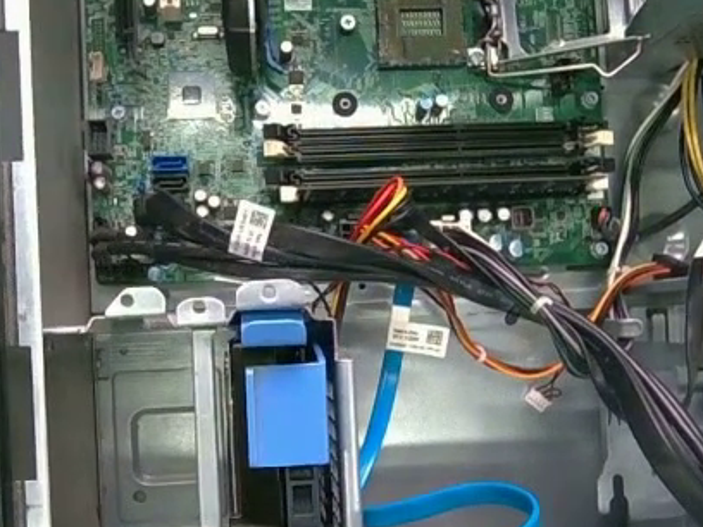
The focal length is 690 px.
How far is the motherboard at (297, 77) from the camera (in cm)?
32.5
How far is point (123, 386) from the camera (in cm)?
32.5
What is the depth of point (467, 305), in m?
0.333
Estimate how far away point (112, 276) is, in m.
0.311
